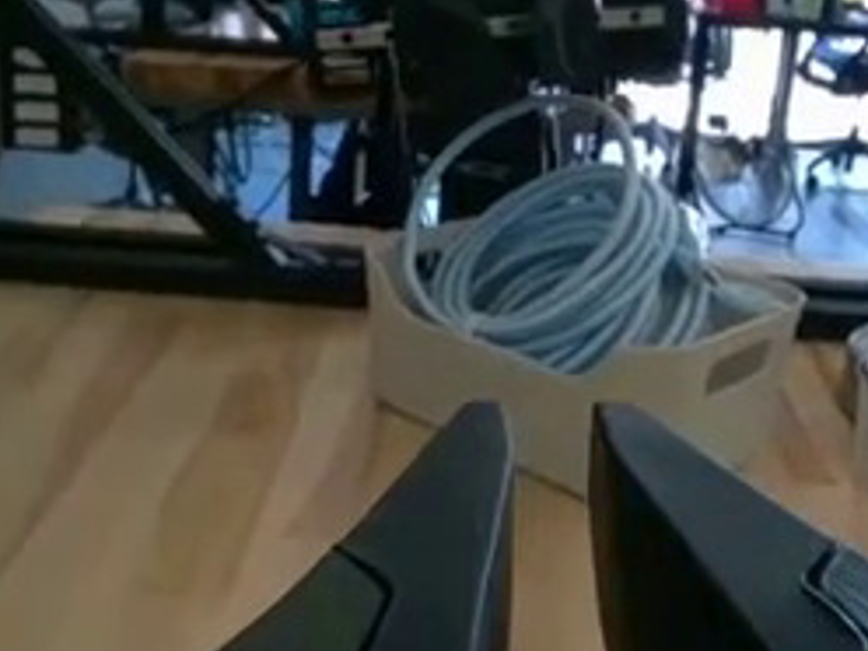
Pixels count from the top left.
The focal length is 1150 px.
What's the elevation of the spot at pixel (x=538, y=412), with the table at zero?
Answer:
About 35 mm.
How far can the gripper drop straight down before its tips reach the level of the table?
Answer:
About 200 mm.
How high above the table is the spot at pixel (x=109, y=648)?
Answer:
About 0 mm.
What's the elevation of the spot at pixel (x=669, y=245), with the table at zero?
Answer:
About 100 mm.
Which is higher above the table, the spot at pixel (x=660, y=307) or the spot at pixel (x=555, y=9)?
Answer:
The spot at pixel (x=555, y=9).
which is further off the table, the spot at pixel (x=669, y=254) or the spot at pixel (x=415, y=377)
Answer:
The spot at pixel (x=669, y=254).
